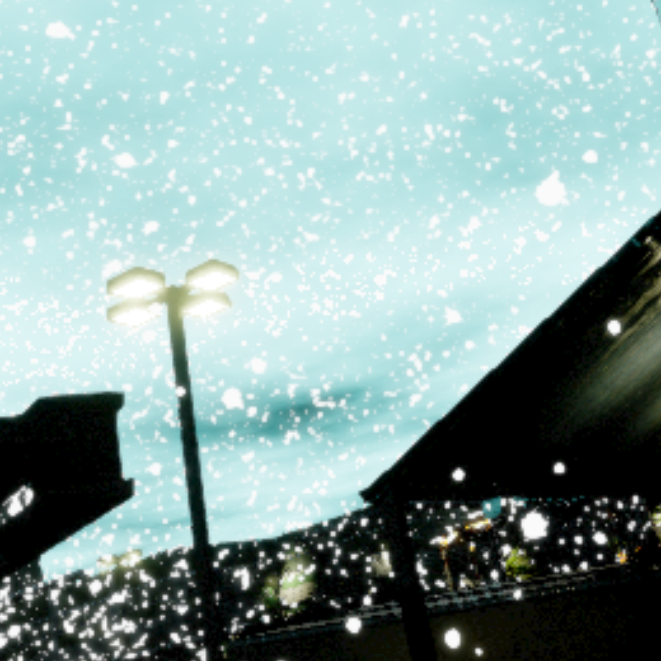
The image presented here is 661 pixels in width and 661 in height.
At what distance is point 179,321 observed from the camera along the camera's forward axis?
14.9 meters

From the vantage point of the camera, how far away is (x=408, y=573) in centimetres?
1169

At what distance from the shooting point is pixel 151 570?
88504 millimetres

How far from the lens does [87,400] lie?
1858mm

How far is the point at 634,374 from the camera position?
49.7ft

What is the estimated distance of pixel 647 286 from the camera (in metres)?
11.7

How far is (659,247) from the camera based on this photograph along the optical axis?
10.8 m

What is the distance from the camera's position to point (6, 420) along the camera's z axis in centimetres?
176
